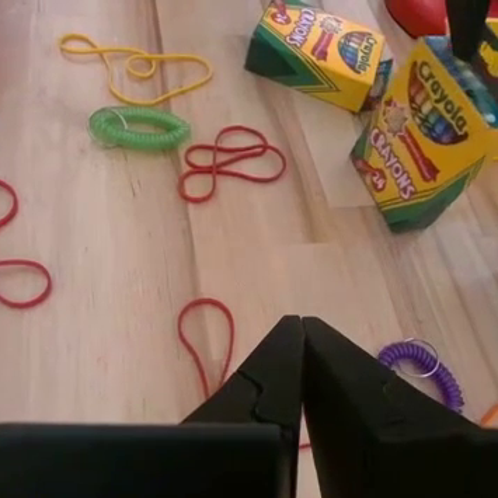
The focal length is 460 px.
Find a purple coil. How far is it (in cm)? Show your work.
Position in the image: (403, 351)
Edges: (389, 346), (461, 394)
Size in pixels = √((461 − 389)² + (394 − 346)²) = 87 px
Real size ≈ 4.8 cm
Depth = focal length × real size ÷ size in pixels = 460 × 4.8 ÷ 87 = 25.4 cm
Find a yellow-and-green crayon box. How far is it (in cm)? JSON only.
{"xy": [453, 110], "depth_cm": 23.8}
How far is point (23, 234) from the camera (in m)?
0.245
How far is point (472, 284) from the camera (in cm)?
29.8
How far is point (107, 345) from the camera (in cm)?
22.6
